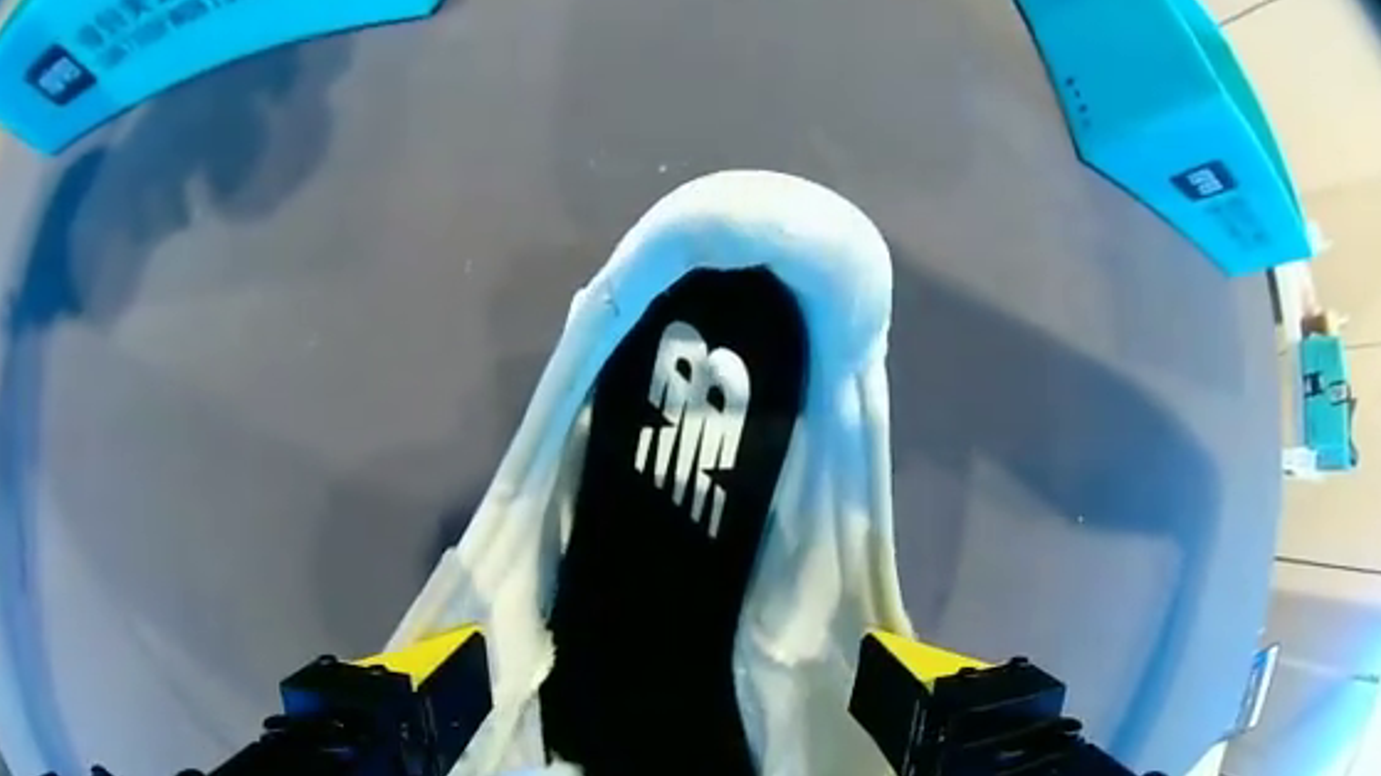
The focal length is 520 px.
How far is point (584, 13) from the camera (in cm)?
18.0
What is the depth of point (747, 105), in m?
0.20
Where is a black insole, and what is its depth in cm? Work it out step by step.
Position in the image: (678, 584)
Edge pixels: (567, 543), (753, 567)
Size in pixels = sqrt((753 - 567)**2 + (567 - 543)**2) = 188 px
Real size ~ 5.6 cm
Distance from the camera = focal length * real size / size in pixels = 520 * 5.6 / 188 = 15.5 cm
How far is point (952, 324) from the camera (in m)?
0.21
